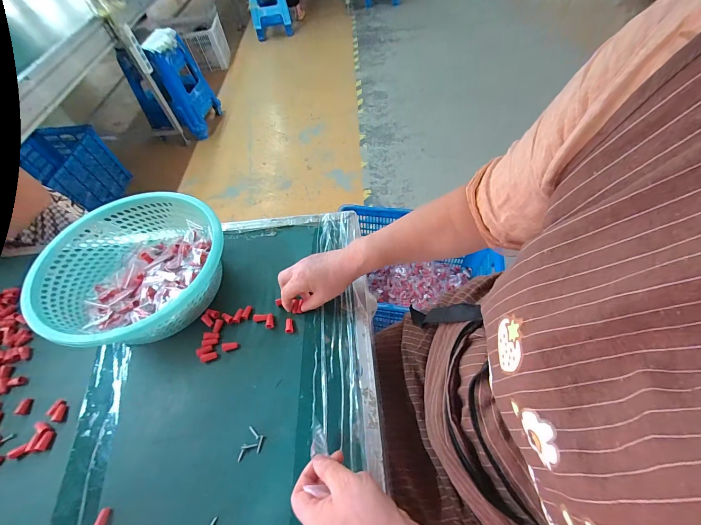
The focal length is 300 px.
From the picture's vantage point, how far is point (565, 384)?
0.180 metres

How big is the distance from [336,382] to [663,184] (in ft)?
1.286

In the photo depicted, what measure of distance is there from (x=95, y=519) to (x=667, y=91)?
2.162 feet

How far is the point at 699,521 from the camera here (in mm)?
116

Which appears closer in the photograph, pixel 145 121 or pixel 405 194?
pixel 405 194

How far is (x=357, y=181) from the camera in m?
1.749

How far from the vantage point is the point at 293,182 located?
1770mm

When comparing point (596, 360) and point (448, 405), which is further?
point (448, 405)

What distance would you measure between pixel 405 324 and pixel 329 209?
1.378m

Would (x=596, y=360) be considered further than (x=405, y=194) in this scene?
No

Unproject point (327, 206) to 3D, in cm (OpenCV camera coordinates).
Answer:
(-13.5, -33.7, 179.5)

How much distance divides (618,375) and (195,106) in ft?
8.125

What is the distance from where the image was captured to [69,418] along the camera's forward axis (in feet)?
1.446

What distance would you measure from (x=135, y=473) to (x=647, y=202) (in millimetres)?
587

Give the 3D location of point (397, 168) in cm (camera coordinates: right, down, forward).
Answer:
(28.4, -56.4, 180.0)

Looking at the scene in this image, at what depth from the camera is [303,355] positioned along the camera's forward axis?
456mm

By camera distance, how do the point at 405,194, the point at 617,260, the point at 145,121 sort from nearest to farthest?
the point at 617,260
the point at 405,194
the point at 145,121

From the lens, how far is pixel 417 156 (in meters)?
1.897

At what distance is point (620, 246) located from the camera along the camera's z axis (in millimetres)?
170

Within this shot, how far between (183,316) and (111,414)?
17.1 cm

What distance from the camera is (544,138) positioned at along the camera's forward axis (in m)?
0.230

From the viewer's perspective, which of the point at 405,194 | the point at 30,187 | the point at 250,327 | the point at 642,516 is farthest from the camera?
the point at 405,194

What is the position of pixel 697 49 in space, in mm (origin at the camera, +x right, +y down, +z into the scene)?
(168, -103, 145)
